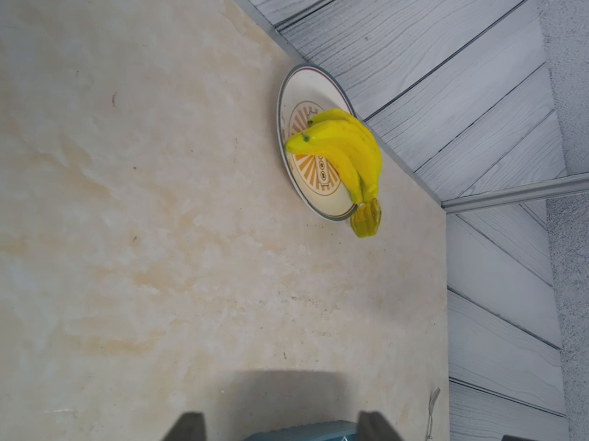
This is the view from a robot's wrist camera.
### tool tip to the round plate at (313,93), distance please
434 millimetres

